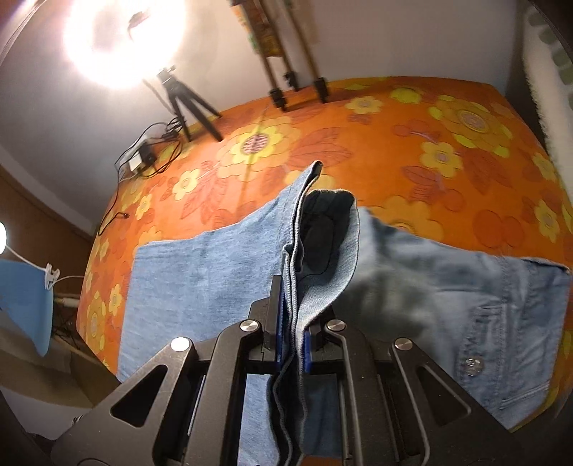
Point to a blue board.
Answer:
(22, 298)

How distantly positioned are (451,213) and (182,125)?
54.8cm

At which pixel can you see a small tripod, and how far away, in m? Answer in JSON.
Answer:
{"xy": [179, 97], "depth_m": 0.358}

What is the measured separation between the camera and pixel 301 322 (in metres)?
0.088

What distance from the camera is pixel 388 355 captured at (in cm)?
6.5

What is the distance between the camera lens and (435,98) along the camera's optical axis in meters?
0.300

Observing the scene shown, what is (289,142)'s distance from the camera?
1.138 feet

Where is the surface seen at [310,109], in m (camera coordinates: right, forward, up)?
(0.046, 0.376, 0.223)

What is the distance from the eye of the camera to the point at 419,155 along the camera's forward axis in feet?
0.842

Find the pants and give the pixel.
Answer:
(215, 272)

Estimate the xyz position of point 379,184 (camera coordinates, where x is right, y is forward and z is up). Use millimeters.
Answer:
(116, 258, 54)

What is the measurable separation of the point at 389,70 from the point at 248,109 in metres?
0.337

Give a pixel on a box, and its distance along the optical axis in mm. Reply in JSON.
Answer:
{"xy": [143, 158], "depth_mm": 515}

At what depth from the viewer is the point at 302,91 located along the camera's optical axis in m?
0.419

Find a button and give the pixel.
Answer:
(473, 364)

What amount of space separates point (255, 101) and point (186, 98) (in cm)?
16.7

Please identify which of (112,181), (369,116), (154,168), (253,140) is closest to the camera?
(369,116)

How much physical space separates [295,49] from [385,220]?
0.394 metres

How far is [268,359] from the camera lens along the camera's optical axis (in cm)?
6.8

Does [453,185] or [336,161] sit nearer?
[453,185]

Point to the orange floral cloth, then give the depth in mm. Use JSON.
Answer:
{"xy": [412, 143], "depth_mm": 269}

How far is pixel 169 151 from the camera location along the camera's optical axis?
510 mm
